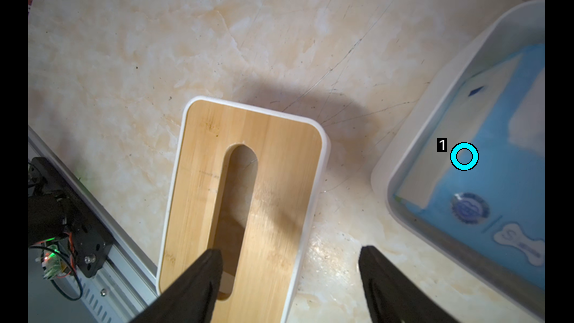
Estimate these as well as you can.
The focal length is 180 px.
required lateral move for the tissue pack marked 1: right
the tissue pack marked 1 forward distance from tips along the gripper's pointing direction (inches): 0.8
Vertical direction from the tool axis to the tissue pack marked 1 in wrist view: up
